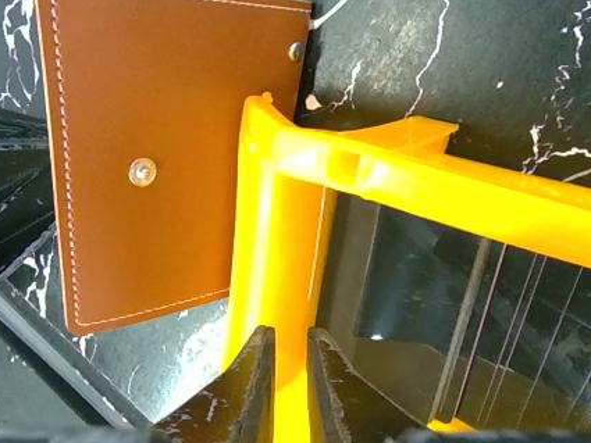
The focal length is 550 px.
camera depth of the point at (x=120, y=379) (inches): 11.5
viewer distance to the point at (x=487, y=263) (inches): 7.2
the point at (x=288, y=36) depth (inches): 7.3
